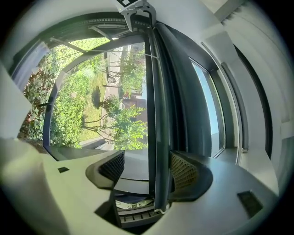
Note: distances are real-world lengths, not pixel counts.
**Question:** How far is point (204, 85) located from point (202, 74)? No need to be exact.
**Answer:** The distance is about 121 mm.

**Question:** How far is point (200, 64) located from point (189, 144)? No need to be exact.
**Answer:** The distance is about 764 mm.

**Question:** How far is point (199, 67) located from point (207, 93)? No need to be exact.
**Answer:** The distance is about 252 mm.

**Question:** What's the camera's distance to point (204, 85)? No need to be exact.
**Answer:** 509 mm.

